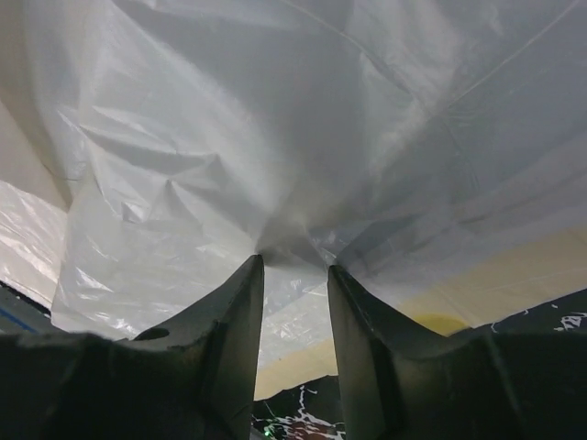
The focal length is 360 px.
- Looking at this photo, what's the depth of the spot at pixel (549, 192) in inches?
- about 3.9 in
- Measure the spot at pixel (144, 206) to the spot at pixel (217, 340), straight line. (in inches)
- about 3.6 in
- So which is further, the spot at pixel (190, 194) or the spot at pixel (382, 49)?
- the spot at pixel (190, 194)
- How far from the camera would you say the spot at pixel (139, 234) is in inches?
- about 6.2 in
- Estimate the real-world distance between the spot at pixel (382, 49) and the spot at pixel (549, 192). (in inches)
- about 2.4 in
